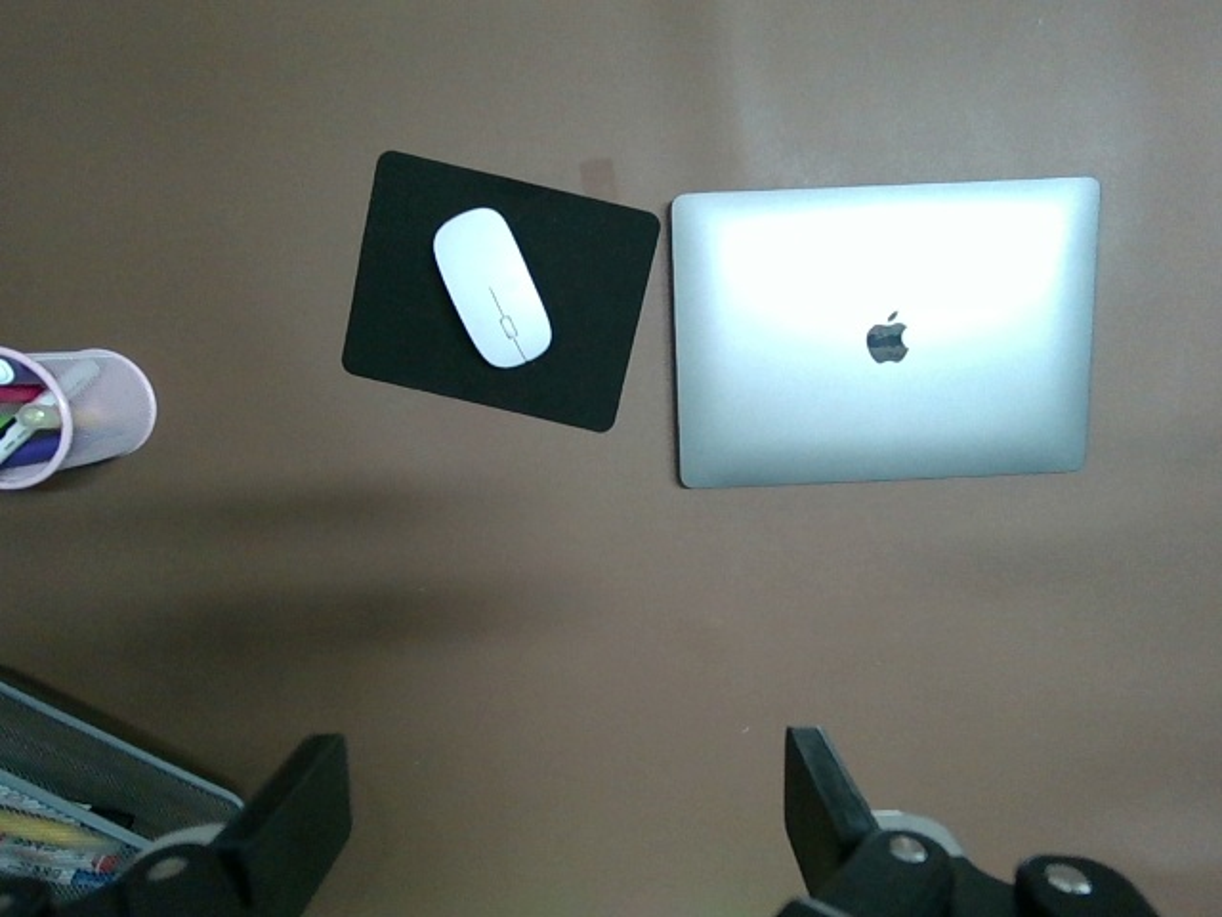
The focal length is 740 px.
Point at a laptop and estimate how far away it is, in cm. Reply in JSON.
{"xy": [892, 333], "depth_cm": 53.4}
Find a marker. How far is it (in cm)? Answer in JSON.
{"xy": [14, 373], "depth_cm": 44.9}
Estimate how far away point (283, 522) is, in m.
0.566
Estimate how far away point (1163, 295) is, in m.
0.535
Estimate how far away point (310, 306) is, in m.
0.539
